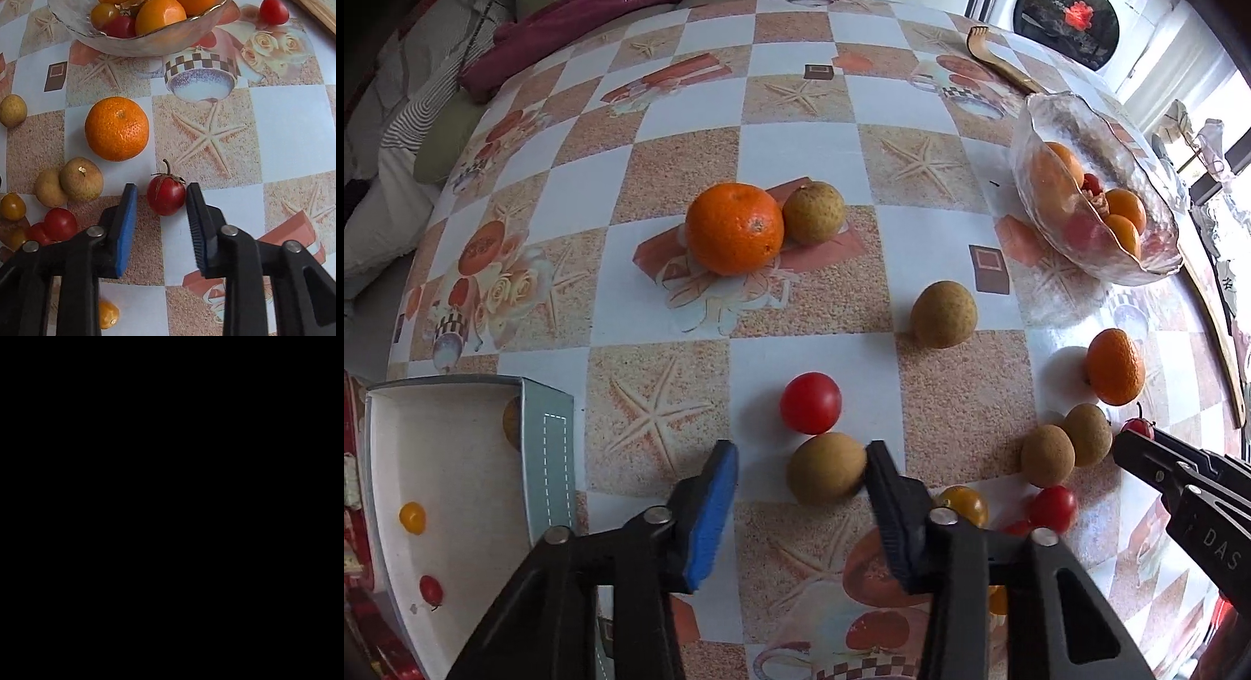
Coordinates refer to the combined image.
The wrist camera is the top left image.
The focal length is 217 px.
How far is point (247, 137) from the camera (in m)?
0.13
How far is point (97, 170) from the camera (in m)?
0.12
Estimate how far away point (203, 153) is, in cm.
13.1
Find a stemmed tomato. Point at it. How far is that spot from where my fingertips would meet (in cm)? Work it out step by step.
Where the fingertips would meet: pixel (162, 195), depth ≈ 12.9 cm
Stemmed tomato: pixel (166, 195), depth ≈ 11.2 cm
Forward = object depth - fingertip depth = 11.2 - 12.9 = -1.7 cm
Right of the fingertips ≈ 0.2 cm
Down from the fingertips ≈ -0.5 cm
Straight-line distance = sqrt(forward^2 + right^2 + down^2) = sqrt((-1.7)^2 + 0.2^2 + (-0.5)^2) = 1.8 cm
